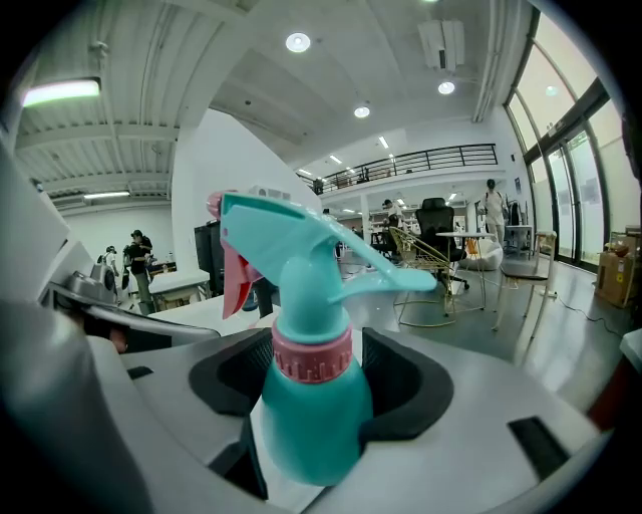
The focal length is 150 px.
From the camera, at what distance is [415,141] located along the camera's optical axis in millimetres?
3969

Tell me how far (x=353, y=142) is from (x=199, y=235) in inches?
235.93

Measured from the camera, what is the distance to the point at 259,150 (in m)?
2.888

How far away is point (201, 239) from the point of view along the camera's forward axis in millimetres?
1701

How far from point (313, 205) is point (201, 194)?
3.140 meters

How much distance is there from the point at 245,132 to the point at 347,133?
4.017 meters

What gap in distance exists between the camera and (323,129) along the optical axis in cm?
495.4

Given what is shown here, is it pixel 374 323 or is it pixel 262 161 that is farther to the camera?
pixel 262 161

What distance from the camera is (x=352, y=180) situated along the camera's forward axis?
19.166 feet

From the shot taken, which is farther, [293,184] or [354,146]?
[354,146]

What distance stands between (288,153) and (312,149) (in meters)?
1.031

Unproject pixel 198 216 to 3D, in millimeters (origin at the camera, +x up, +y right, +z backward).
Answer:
(574, -1812, -1871)

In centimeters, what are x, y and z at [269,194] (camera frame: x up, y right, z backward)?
(131.5, -108.9, -307.1)

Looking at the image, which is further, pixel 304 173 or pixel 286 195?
pixel 304 173

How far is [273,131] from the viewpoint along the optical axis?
15.818 ft

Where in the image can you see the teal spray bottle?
[302,326]

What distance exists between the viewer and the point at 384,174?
4.971 m

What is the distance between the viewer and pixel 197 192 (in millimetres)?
1871
